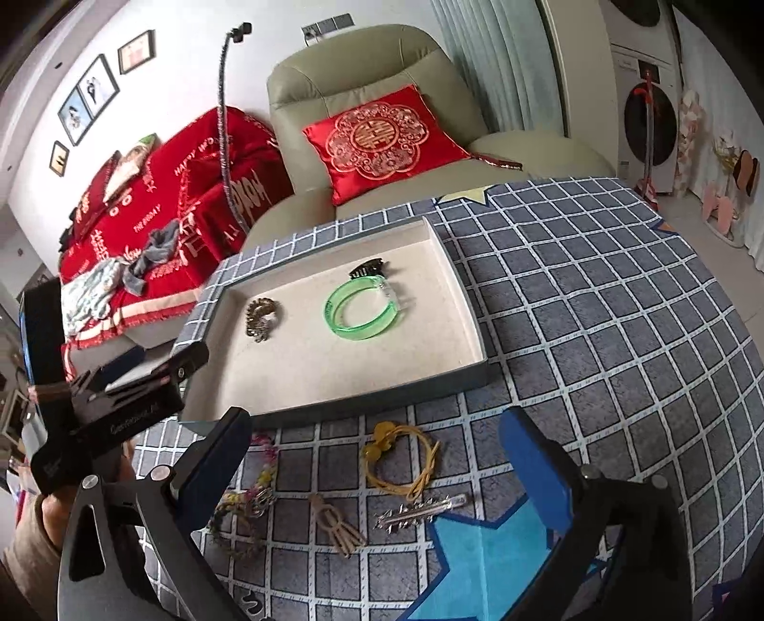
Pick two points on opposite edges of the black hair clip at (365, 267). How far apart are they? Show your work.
True span ≈ 3.4 cm
Edge pixels: (352, 269), (383, 266)
Span in the image = √((383 - 352)² + (269 - 266)²) = 31 px
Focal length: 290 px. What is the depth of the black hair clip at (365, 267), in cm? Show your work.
Depth = focal length × true span / span in the image = 290 × 3.4 / 31 = 31.8 cm
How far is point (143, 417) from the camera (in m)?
0.136
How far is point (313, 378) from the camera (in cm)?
26.3
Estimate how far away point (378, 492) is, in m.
0.182
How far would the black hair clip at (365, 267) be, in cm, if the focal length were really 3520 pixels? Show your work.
Depth = focal length × true span / span in the image = 3520 × 3.4 / 31 = 386.1 cm
